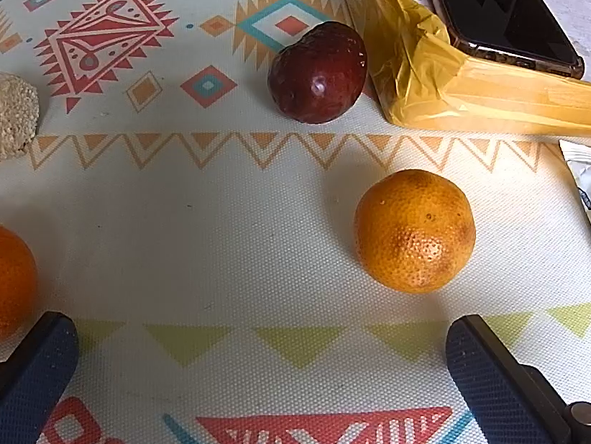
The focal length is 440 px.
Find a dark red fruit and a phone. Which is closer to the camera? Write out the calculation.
Dark red fruit: at (318, 74), depth ≈ 14.0 cm
Phone: at (494, 16), depth ≈ 19.2 cm
Compare the depths: 14.0 < 19.2
Answer: dark red fruit
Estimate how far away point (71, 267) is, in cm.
12.7
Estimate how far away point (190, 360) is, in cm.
11.1
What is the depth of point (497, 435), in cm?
7.5
